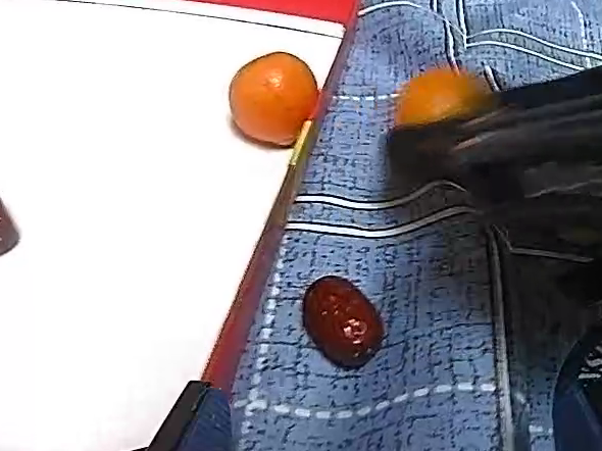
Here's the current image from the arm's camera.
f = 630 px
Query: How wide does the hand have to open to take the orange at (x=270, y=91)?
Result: Approximately 0.032 meters
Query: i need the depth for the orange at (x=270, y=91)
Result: Approximately 0.220 meters
